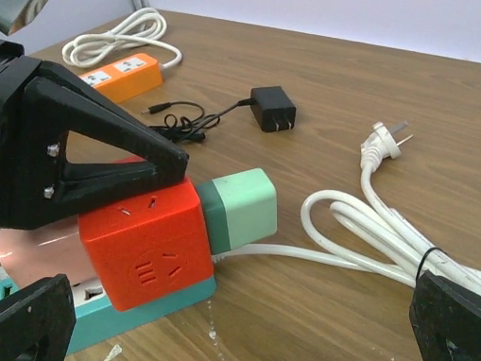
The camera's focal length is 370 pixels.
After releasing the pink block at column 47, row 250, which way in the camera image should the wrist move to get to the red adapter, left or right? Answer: right
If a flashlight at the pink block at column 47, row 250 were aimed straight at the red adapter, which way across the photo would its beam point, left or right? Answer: right
